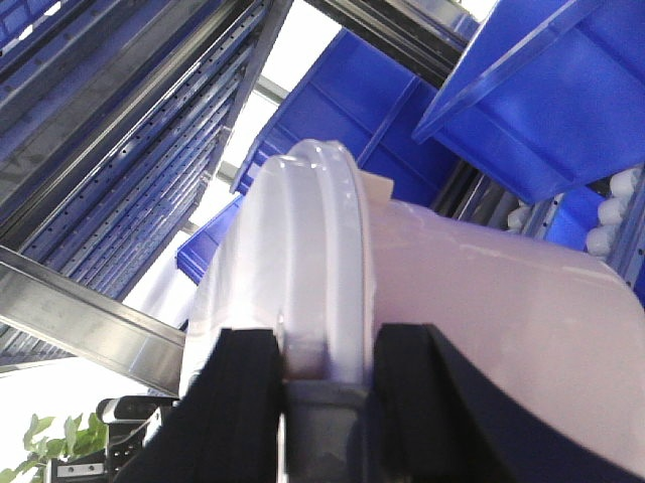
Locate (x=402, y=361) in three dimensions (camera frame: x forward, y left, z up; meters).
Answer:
(0.095, -0.015, -0.026)

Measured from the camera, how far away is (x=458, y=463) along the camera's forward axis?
7.5cm

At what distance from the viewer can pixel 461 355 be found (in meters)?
0.09

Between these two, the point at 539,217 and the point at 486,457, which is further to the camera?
the point at 539,217

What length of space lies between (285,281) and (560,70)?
1.297 feet

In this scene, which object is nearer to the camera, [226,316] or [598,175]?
[226,316]

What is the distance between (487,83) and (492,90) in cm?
2.5

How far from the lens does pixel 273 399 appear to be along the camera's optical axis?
91 mm

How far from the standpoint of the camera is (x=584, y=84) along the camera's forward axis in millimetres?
422

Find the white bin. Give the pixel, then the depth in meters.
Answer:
[483,303], 0.139 meters

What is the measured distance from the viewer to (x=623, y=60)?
388 millimetres

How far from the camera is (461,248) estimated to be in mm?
147

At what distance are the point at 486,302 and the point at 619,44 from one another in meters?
0.34

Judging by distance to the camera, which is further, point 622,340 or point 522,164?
point 522,164

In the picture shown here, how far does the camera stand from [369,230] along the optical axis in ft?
0.37

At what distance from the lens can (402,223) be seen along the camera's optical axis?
14.7cm

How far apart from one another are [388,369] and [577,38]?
1.269 ft

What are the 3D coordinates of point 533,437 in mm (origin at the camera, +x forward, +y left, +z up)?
(72, -30, -30)
